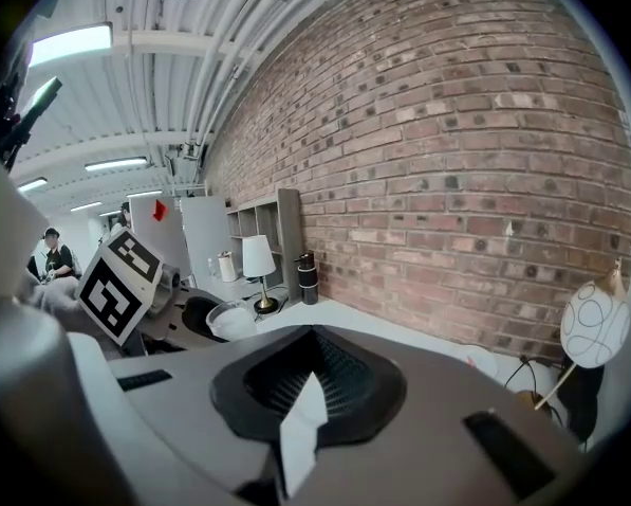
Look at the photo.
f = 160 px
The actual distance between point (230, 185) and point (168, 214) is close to 73.5 cm.
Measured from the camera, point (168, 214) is 117.6 cm away.
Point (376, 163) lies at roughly 50.3 cm from the camera.
